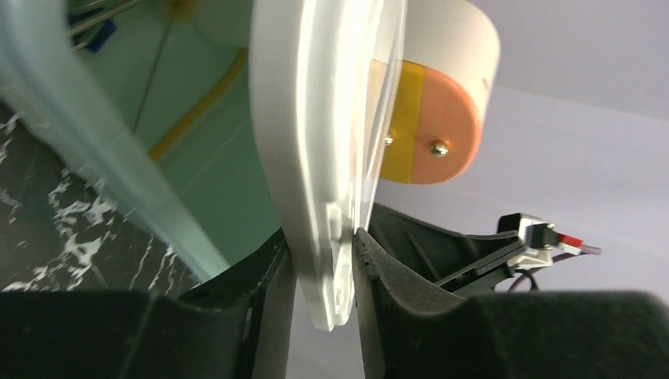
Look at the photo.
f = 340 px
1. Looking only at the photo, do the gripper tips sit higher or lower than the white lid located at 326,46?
Lower
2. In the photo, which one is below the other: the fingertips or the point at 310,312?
The point at 310,312
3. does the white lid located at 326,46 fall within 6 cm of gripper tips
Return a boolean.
False
